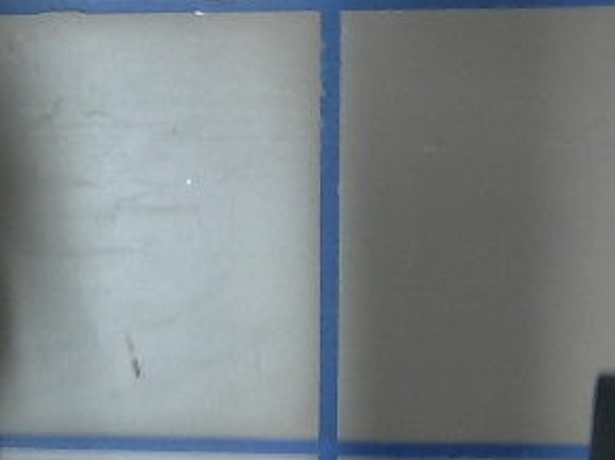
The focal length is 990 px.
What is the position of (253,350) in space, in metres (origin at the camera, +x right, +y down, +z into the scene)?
(-0.029, 0.063, 0.521)

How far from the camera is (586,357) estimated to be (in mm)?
525

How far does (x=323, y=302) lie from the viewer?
51.4cm

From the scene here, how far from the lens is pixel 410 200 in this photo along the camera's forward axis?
0.500m

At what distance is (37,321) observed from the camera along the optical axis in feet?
1.691

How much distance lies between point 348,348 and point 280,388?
42 mm

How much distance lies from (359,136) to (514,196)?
0.269 ft

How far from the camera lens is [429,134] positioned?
49.1 cm

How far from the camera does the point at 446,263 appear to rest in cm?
50.9

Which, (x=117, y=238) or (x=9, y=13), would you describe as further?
(x=117, y=238)

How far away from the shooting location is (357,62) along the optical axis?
0.480 meters

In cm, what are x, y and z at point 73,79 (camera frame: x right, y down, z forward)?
(-11.6, -7.4, 48.0)

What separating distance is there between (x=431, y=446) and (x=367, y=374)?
0.172ft

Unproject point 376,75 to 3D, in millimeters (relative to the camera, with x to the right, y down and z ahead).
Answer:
(33, -75, 482)

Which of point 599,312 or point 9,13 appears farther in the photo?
point 599,312

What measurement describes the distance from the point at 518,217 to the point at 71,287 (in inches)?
9.05

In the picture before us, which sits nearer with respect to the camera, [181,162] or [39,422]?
[181,162]

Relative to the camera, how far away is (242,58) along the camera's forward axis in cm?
47.9

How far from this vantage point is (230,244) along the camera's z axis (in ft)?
1.658

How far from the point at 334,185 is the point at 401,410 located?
0.126 meters

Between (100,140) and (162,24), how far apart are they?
0.067 m
